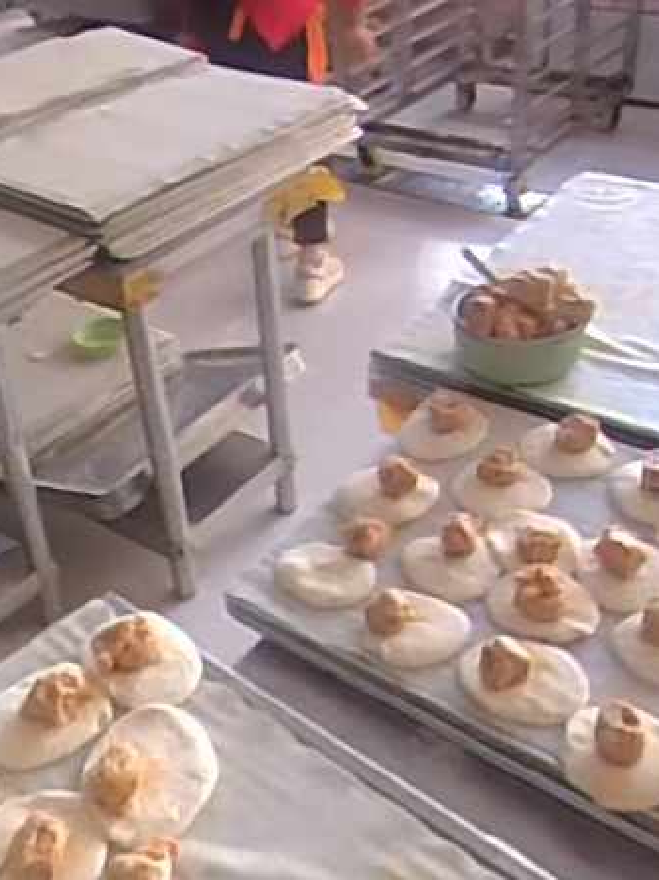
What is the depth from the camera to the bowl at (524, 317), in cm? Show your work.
Edge pixels: (452, 317), (592, 317)
Real size parallel to the image plane ≈ 15.5 cm
Size in pixels = 592 - 452 = 140 px
Focal length ≈ 1120 px
Depth = focal length · real size / size in pixels = 1120 · 15.5 / 140 = 124.0 cm
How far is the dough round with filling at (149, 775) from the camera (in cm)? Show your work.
Edge pixels: (145, 705), (145, 843)
Real size parallel to the image plane ≈ 9.2 cm
Size in pixels = 843 - 705 = 138 px
Depth = focal length · real size / size in pixels = 1120 · 9.2 / 138 = 74.7 cm
